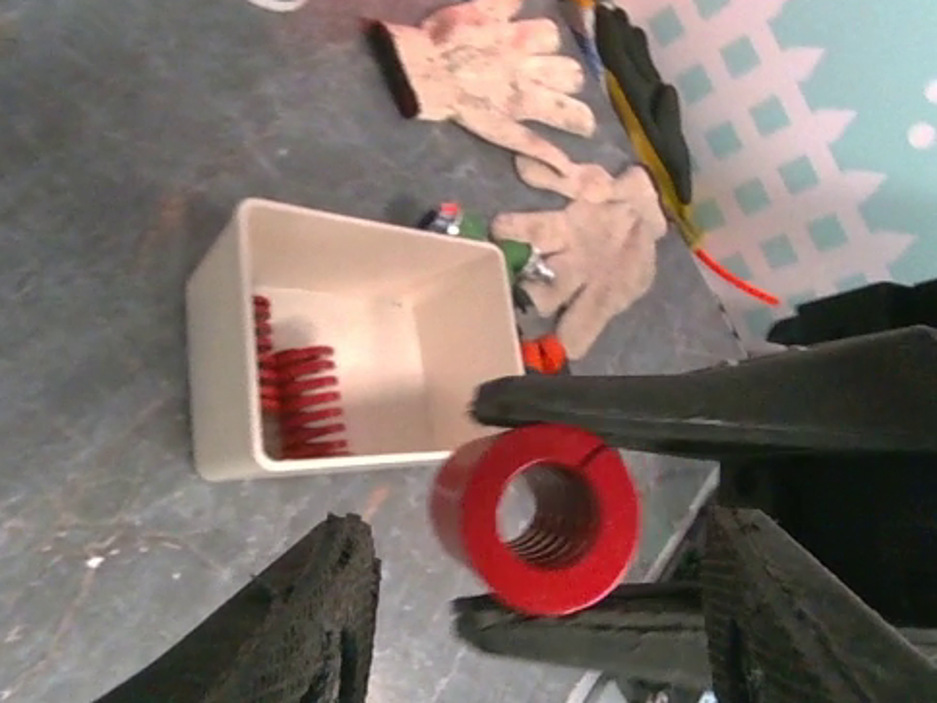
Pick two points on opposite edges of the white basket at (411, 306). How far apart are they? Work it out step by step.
Real size ≈ 15.5 cm
Opposite edges: (189, 342), (514, 325)
Size in pixels = √((514 - 189)² + (342 - 325)²) = 325 px
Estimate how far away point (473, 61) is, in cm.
53.9
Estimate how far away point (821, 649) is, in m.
0.06
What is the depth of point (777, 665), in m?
0.07
